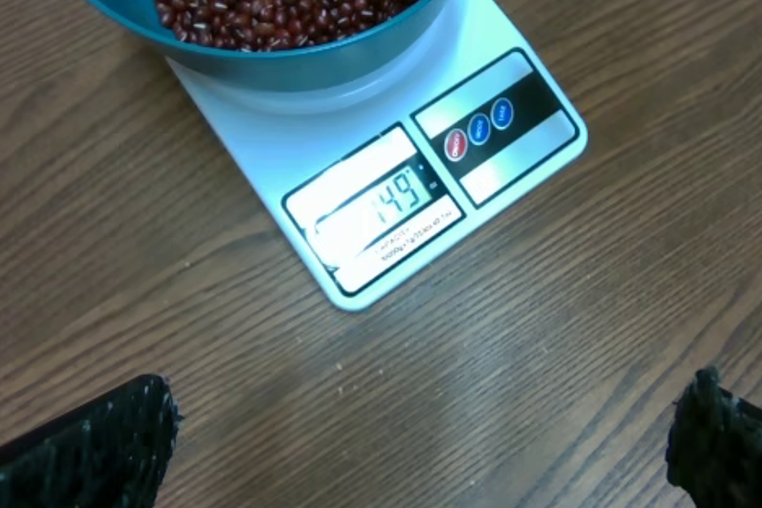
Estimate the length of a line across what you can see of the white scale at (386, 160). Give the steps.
Real size ≈ 14.9 cm
Opposite edges: (258, 192), (508, 21)
Size in pixels = √((508 − 258)² + (192 − 21)²) = 303 px
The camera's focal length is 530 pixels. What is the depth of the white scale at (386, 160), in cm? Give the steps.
Depth = focal length × real size ÷ size in pixels = 530 × 14.9 ÷ 303 = 26.1 cm
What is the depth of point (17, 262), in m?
0.245
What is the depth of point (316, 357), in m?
0.245
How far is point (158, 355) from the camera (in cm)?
24.0
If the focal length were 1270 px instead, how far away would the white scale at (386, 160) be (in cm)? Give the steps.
Depth = focal length × real size ÷ size in pixels = 1270 × 14.9 ÷ 303 = 62.5 cm
